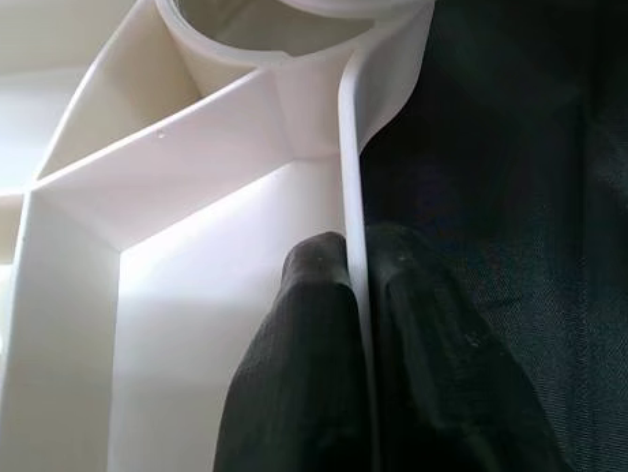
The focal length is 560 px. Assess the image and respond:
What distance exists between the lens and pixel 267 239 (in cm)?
12.8

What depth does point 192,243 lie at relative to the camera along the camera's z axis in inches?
5.29

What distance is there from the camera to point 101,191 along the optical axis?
131mm

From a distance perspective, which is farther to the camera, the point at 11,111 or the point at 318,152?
the point at 11,111

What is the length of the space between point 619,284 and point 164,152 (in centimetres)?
10.9

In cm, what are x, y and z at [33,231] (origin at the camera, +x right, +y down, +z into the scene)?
(-6.3, -0.1, 12.1)

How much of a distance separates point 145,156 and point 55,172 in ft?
0.091

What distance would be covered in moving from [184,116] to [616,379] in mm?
110

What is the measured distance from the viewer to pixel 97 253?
0.137 metres

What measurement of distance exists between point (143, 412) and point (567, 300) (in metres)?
0.101

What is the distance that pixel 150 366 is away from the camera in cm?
13.4

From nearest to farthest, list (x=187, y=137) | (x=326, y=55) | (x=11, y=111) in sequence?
(x=326, y=55), (x=187, y=137), (x=11, y=111)

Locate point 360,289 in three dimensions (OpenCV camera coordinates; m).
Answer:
(0.006, 0.007, 0.073)

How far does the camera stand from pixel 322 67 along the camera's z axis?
0.095 meters

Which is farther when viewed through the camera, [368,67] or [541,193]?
[541,193]

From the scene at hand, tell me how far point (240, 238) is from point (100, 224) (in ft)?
0.124

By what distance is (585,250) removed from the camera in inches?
5.02

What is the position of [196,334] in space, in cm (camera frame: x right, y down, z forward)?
(-2.8, 2.4, 13.1)

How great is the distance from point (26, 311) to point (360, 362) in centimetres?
7.7

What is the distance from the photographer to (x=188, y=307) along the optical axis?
13.2cm

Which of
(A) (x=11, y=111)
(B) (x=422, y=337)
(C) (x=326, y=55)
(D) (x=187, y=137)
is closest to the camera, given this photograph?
(B) (x=422, y=337)

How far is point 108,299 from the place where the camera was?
13.8 centimetres

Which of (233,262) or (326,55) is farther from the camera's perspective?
(233,262)
